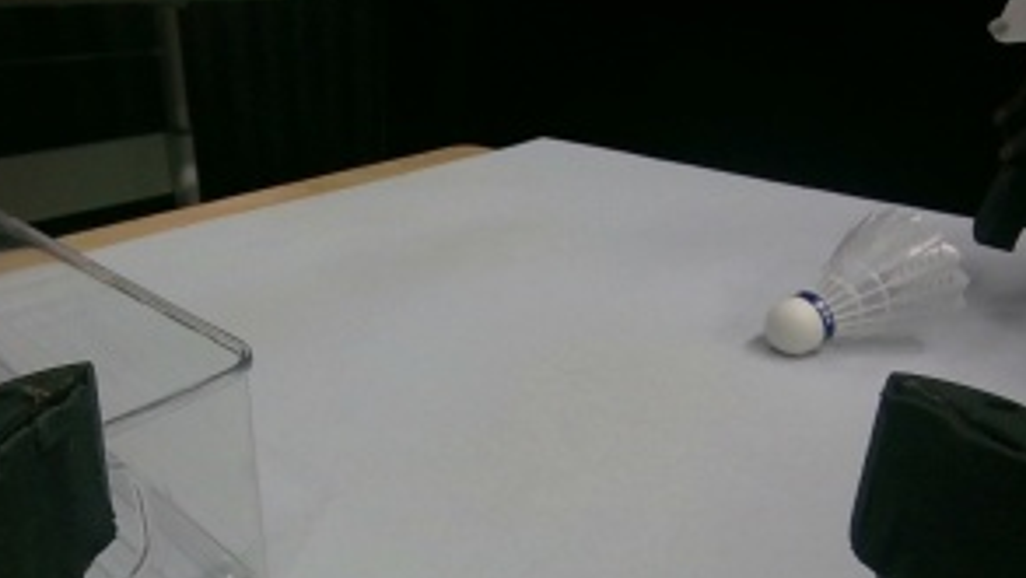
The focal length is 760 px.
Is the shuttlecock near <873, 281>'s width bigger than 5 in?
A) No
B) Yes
A)
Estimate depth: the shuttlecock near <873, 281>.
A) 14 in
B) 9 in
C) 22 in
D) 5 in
A)
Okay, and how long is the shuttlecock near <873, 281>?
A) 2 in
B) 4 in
B)
